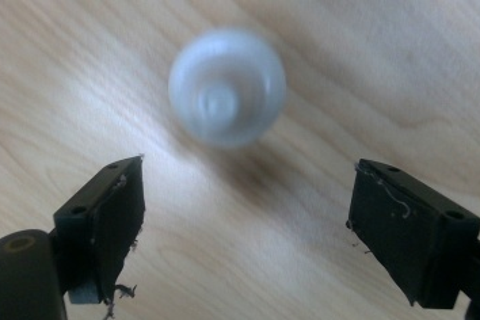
1. Give me the width of the white bottle, please.
Roughly 4.8 centimeters.
2. From the camera, how far is the white bottle?
Roughly 12.4 centimeters.
